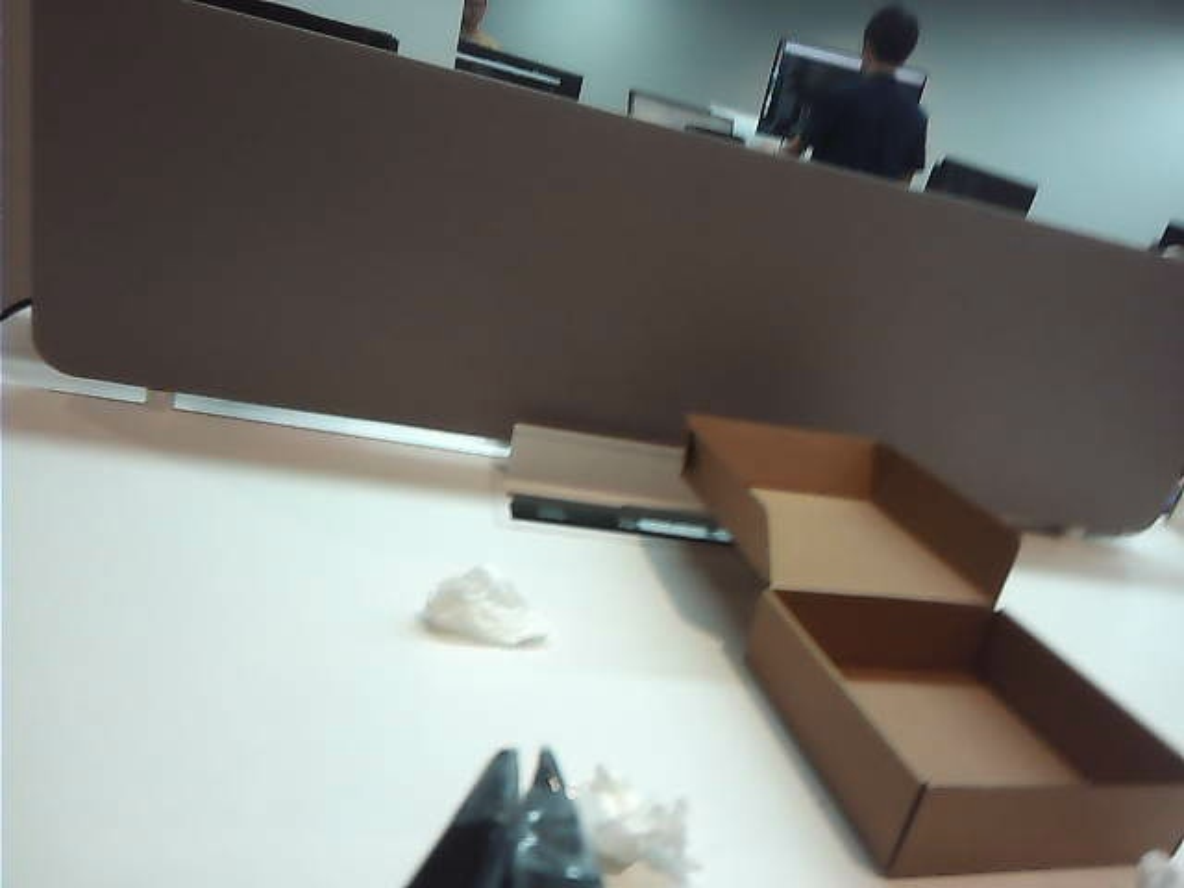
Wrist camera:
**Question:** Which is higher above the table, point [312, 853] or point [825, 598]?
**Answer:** Point [825, 598]

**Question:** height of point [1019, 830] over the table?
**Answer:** 3.2cm

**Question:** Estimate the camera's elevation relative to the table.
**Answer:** 32.1cm

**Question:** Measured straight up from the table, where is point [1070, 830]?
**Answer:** 3.0cm

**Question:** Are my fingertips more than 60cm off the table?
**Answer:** No

